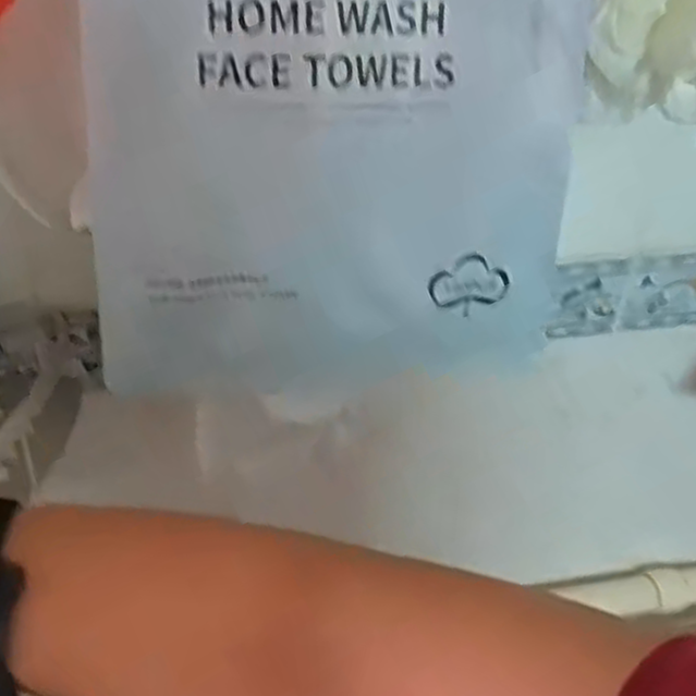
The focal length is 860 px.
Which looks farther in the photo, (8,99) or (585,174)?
(585,174)

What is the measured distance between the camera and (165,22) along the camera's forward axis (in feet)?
1.15

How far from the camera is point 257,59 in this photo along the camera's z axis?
1.199ft

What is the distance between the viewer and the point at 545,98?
15.05 inches

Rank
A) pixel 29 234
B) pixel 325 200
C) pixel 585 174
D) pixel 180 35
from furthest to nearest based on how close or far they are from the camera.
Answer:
pixel 585 174
pixel 29 234
pixel 325 200
pixel 180 35

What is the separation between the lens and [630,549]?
0.86 m

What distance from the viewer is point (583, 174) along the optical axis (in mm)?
595

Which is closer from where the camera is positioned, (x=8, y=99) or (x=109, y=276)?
(x=109, y=276)

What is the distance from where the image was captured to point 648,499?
810 millimetres

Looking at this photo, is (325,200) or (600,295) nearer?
(325,200)

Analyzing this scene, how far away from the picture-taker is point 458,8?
1.215 ft

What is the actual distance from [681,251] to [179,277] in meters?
0.39

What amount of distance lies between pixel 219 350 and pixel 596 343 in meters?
0.34

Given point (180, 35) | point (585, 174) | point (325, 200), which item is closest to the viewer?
point (180, 35)

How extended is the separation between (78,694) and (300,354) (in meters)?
0.18

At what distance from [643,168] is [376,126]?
272 millimetres

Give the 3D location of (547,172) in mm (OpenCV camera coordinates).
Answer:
(93, -82, 402)

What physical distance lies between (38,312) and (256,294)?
0.560 feet

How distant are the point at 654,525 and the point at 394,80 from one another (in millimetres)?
615

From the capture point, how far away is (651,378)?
706mm

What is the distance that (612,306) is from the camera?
25.23 inches

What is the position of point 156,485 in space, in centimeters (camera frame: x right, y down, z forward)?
(-11.7, 8.3, 52.5)

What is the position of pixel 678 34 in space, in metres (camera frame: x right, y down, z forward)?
(0.143, -0.136, 0.372)
